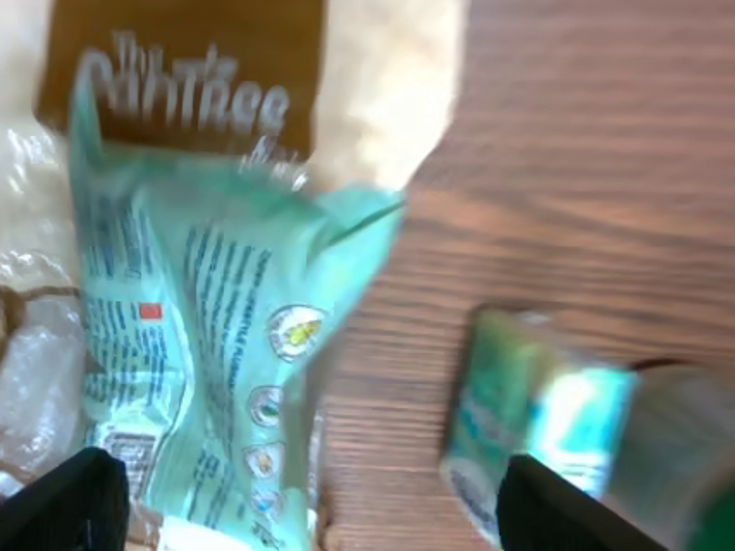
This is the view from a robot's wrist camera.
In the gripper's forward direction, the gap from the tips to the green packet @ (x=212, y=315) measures 0.030 metres.
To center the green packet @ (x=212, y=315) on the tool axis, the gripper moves 0.019 metres to the left and 0.015 metres up.
